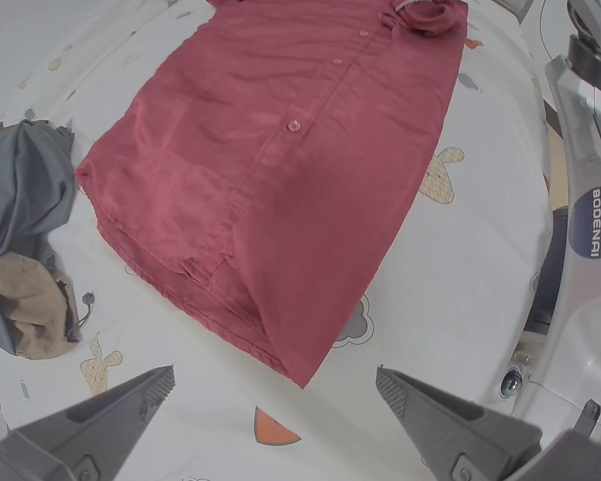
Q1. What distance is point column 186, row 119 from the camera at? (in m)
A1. 0.187 m

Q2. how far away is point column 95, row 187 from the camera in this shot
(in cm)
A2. 17.0 cm

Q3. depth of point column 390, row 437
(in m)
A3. 0.133 m

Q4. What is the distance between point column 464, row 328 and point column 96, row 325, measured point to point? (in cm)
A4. 36.1 cm

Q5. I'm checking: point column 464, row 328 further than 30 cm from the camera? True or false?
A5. False

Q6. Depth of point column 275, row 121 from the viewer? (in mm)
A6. 187 mm

